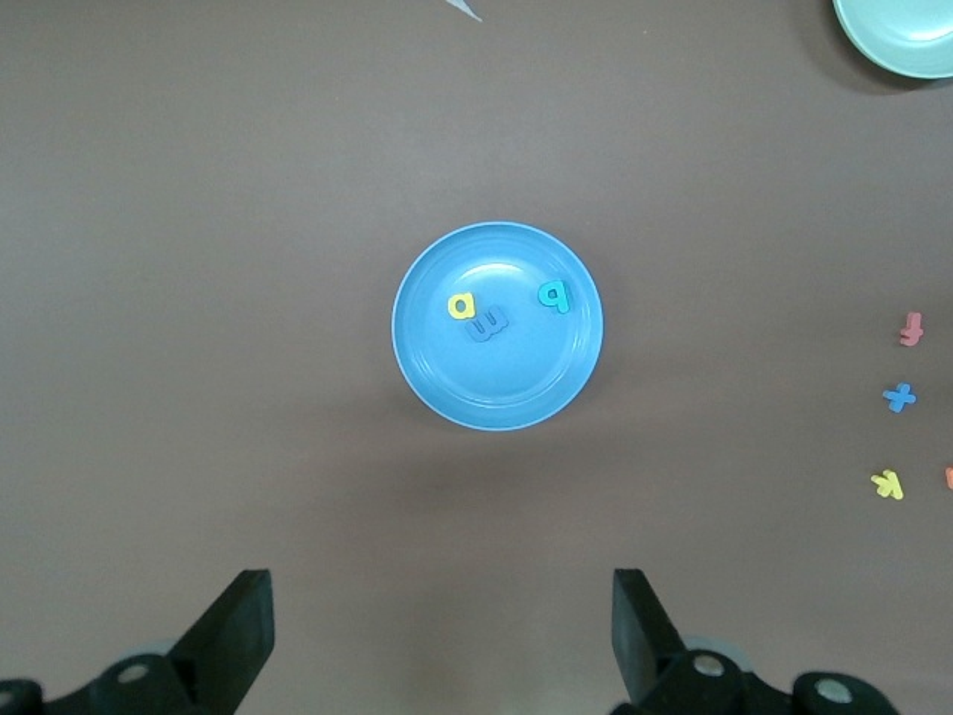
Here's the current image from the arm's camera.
Operator: What's the blue plate at pixel (498, 309)'s width?
Robot: 7.8 inches
